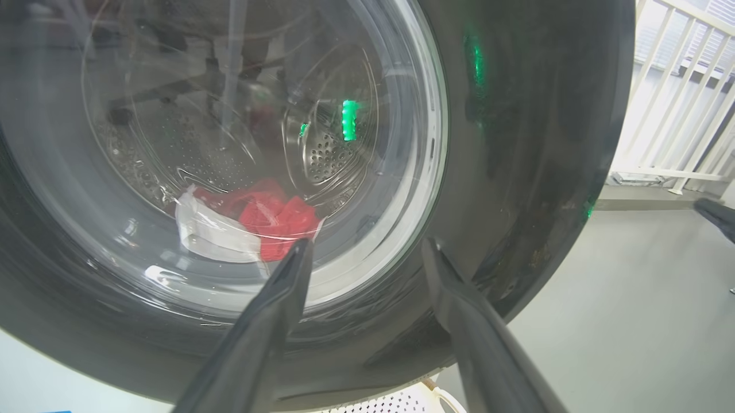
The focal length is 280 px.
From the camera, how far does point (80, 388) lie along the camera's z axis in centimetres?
28.7

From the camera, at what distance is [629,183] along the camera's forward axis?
1.66 meters

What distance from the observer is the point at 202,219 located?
315mm

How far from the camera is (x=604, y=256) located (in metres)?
1.01

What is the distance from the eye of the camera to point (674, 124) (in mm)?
1537

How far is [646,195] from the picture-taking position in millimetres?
1587

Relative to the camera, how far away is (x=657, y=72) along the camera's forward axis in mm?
1345

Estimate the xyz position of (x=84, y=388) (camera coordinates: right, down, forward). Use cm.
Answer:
(-31.0, 20.7, 28.9)

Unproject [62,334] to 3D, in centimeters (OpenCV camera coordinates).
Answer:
(-24.1, 10.6, 20.9)

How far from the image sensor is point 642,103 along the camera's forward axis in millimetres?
1413

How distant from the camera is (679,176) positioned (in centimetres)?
172.0

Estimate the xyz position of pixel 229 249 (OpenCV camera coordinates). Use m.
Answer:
(-0.150, 0.054, 0.308)
